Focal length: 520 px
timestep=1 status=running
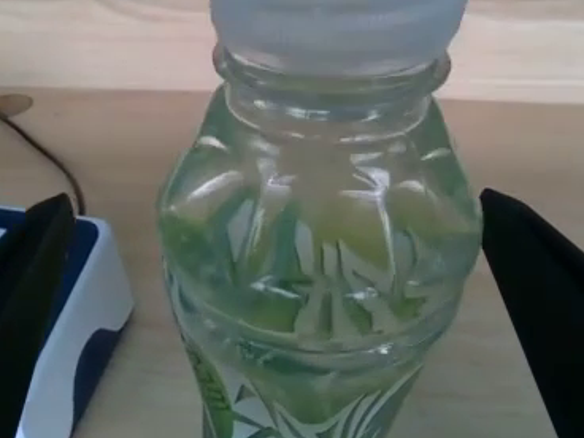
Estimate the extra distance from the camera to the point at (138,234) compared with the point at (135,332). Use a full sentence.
The camera's distance to the point at (138,234) is greater than its distance to the point at (135,332) by 63 millimetres.

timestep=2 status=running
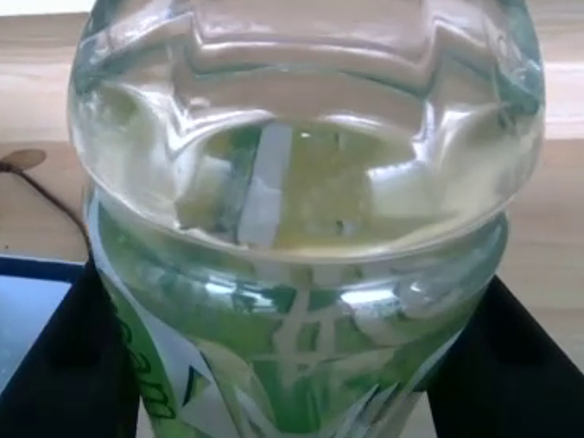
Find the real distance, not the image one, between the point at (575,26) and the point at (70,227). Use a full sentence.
The distance of the point at (575,26) from the point at (70,227) is about 440 millimetres.

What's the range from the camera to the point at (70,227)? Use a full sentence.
The distance from the camera to the point at (70,227) is 411 millimetres.

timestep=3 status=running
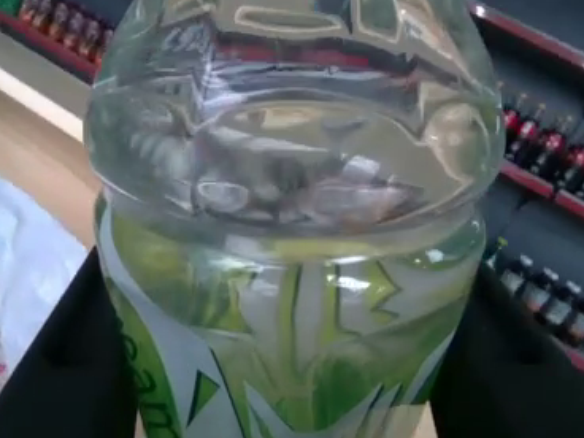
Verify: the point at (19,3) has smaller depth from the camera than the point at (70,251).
nope

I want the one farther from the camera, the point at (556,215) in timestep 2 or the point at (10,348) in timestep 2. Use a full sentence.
Of the point at (556,215) in timestep 2 and the point at (10,348) in timestep 2, the one farther from the camera is the point at (556,215) in timestep 2.

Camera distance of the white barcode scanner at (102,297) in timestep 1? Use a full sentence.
The camera's distance to the white barcode scanner at (102,297) in timestep 1 comes out to 243 millimetres.

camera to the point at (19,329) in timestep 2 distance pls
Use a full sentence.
The camera's distance to the point at (19,329) in timestep 2 comes out to 236 millimetres.

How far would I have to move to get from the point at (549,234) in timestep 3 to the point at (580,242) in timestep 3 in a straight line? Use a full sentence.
Measured point to point, the point at (549,234) in timestep 3 and the point at (580,242) in timestep 3 are 94 millimetres apart.

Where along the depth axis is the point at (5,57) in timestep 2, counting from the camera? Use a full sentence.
The point at (5,57) in timestep 2 appears at a camera distance of 478 millimetres.

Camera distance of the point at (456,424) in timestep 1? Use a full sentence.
The point at (456,424) in timestep 1 is at a depth of 251 millimetres.

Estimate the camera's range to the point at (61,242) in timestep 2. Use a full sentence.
From the lens, the point at (61,242) in timestep 2 is about 396 millimetres away.

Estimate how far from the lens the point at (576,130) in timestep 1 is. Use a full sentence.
The distance from the camera to the point at (576,130) in timestep 1 is 453 millimetres.

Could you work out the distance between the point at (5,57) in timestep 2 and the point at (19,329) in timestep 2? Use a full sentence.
The estimated distance from the point at (19,329) in timestep 2 to the point at (5,57) in timestep 2 is 352 millimetres.

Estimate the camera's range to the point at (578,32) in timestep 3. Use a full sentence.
In camera coordinates, the point at (578,32) in timestep 3 has a depth of 1977 millimetres.

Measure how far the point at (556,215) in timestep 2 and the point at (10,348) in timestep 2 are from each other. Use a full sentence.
Going straight from the point at (556,215) in timestep 2 to the point at (10,348) in timestep 2 covers 387 millimetres.

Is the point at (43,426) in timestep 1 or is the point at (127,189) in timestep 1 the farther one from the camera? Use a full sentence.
Measured from the camera, the farther of the point at (43,426) in timestep 1 and the point at (127,189) in timestep 1 is the point at (127,189) in timestep 1.

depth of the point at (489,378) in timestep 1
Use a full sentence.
The camera's distance to the point at (489,378) in timestep 1 comes out to 270 millimetres.

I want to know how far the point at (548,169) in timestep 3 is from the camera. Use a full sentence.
The point at (548,169) in timestep 3 sits 1820 millimetres from the camera.

